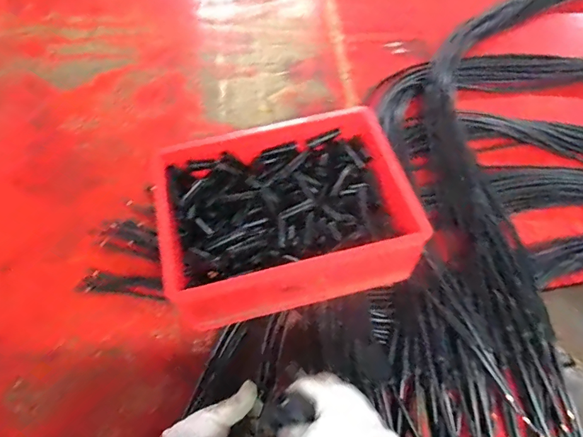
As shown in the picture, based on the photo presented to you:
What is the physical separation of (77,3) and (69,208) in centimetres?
58.9

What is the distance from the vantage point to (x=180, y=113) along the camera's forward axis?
1.017 meters

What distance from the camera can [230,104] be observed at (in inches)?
40.98

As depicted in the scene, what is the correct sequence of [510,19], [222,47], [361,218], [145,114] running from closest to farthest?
[361,218], [145,114], [222,47], [510,19]

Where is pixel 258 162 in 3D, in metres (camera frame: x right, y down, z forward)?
(-0.061, -0.104, 0.832)

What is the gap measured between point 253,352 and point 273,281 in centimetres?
14.9

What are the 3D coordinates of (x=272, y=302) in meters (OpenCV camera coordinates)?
(-0.032, 0.141, 0.746)

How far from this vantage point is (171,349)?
2.618ft

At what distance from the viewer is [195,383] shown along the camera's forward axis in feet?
2.526

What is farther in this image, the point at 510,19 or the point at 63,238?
the point at 510,19

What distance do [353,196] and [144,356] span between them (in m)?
0.473

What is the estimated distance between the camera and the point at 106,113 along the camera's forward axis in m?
1.000

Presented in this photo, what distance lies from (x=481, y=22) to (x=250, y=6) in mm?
618

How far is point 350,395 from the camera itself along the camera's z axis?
548 mm

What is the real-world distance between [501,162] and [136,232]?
818mm

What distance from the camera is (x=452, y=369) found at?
30.04 inches

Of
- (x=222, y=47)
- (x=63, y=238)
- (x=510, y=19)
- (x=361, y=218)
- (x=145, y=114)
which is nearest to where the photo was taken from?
(x=361, y=218)

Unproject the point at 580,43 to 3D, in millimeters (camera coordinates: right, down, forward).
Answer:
(800, -486, 1234)

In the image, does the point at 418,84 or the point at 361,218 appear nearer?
the point at 361,218

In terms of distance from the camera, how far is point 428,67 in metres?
1.054

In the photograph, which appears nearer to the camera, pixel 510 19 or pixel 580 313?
pixel 580 313

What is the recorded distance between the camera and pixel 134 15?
1149mm

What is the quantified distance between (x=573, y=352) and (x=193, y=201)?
0.780 metres
